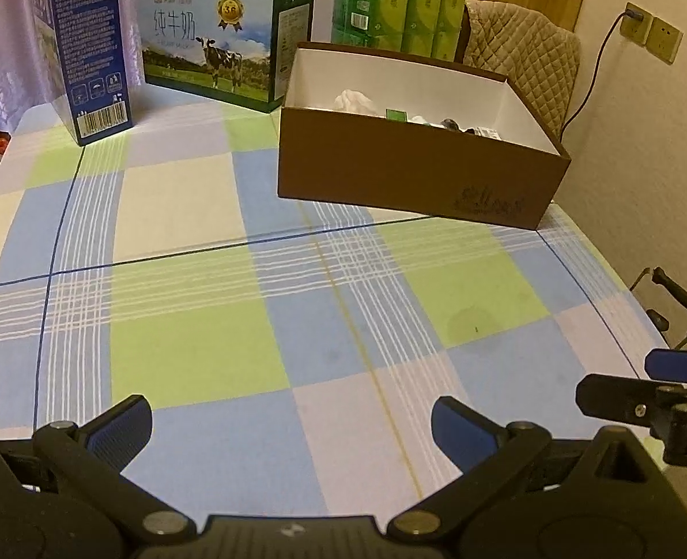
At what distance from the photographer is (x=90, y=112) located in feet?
1.641

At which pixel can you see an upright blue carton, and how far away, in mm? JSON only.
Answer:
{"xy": [82, 45], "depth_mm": 425}

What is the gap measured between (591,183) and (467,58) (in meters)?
0.487

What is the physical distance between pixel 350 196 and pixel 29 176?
443 mm

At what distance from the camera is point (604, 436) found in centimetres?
8.2

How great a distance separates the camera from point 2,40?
38.21 inches

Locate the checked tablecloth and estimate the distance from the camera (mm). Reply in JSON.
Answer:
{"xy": [200, 334], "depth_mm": 360}

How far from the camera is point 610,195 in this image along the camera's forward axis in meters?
0.936

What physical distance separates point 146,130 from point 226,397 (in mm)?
447

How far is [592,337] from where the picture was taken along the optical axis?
0.421 meters

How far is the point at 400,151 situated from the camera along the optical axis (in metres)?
0.448

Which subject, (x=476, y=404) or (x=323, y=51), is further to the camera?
(x=323, y=51)

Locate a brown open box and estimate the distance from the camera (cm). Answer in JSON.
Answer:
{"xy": [413, 172], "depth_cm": 47.0}

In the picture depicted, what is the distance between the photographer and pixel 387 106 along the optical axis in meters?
0.653

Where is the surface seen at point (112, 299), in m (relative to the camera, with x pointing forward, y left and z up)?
(0.368, 0.220, -0.018)

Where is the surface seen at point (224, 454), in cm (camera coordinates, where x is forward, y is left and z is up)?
(29.1, 8.6, -13.0)

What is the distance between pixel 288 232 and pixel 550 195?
324 millimetres

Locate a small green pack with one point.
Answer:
(397, 115)

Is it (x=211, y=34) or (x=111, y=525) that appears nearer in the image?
(x=111, y=525)

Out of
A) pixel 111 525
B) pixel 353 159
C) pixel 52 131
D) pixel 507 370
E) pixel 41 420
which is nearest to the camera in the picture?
pixel 111 525

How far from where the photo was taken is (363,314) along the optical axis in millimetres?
403
